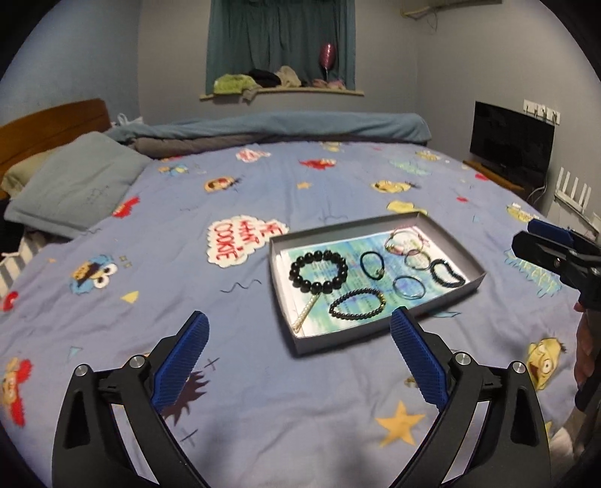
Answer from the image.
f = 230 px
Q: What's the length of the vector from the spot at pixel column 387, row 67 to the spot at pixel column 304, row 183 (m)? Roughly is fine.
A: 2.23 meters
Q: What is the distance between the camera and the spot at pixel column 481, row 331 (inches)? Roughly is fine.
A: 9 inches
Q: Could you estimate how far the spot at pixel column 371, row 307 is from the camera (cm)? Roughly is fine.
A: 28 centimeters
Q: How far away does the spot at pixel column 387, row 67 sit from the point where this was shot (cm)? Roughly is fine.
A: 175 centimeters
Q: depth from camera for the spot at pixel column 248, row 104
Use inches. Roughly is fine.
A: 73 inches
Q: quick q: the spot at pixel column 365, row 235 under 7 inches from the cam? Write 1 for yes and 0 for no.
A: 0
